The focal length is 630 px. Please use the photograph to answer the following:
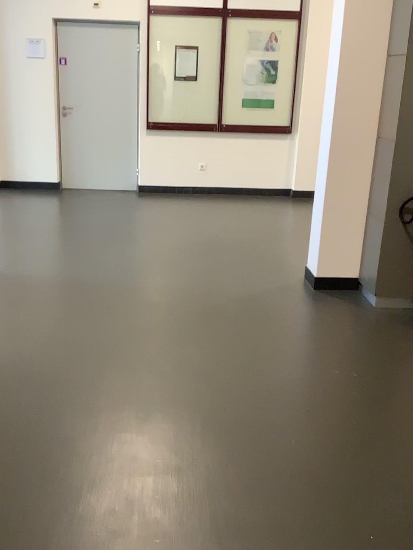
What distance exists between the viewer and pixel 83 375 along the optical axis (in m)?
3.07

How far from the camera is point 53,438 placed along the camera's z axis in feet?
8.35

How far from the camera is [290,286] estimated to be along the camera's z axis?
4.58 metres

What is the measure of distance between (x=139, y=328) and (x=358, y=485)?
170 centimetres

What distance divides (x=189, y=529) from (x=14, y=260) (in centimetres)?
323

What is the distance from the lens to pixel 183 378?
122 inches

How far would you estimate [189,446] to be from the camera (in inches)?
100

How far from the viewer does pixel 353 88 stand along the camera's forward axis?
4155 millimetres

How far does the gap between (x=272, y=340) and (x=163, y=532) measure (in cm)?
173

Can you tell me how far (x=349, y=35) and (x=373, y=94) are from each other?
403mm

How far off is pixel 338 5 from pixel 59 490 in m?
3.36

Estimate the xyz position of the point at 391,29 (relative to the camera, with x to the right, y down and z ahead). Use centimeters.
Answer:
(116, -154, 401)

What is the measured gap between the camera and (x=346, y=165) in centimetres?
430

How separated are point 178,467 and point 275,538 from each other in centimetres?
49

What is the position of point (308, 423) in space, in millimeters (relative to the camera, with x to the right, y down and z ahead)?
(445, 648, 2775)

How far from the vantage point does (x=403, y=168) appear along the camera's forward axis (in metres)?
4.06

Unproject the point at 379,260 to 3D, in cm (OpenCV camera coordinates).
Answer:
(114, -10, 419)

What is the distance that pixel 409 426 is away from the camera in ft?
9.16
